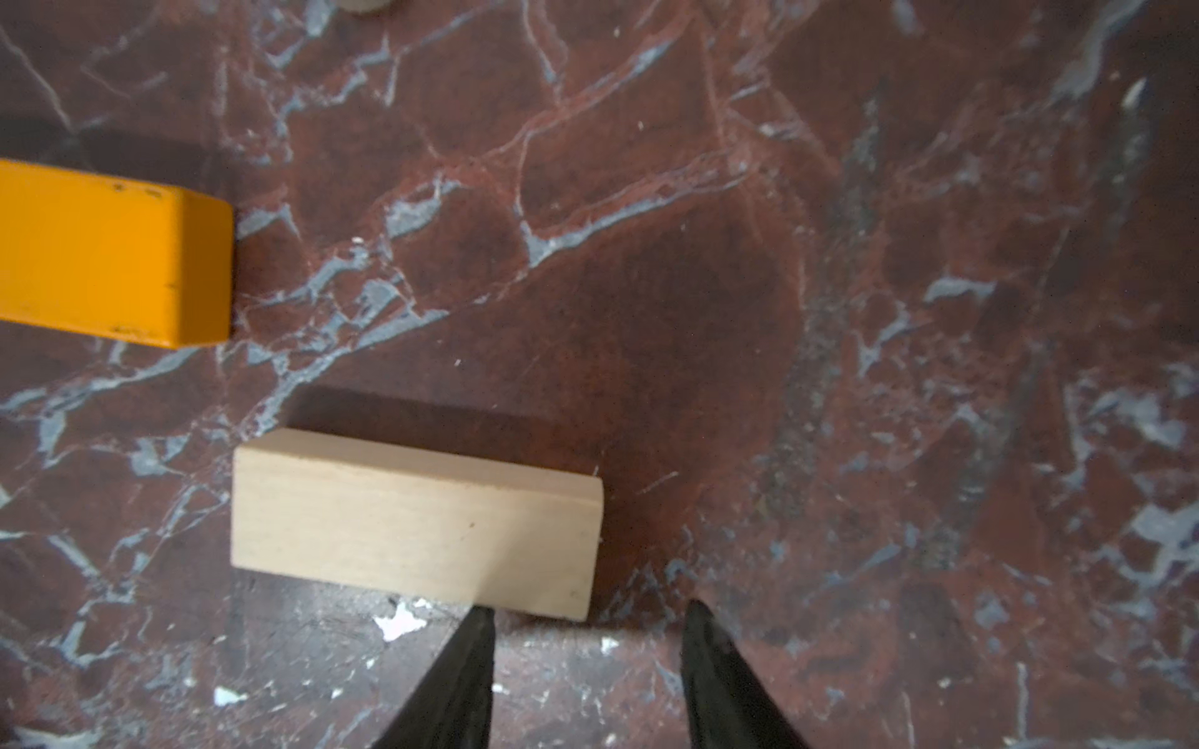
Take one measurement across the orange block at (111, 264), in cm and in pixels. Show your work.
Actual span ≈ 2.9 cm
Opposite edges: (100, 336), (125, 179)
Span in the image = √((125 - 100)² + (336 - 179)²) = 159 px
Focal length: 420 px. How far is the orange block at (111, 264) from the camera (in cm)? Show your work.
Distance = focal length × actual span / span in the image = 420 × 2.9 / 159 = 7.7 cm
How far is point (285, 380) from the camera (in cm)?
9.7
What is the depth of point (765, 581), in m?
0.10
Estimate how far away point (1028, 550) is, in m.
0.10
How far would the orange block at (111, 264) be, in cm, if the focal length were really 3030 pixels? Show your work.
Distance = focal length × actual span / span in the image = 3030 × 2.9 / 159 = 55.3 cm
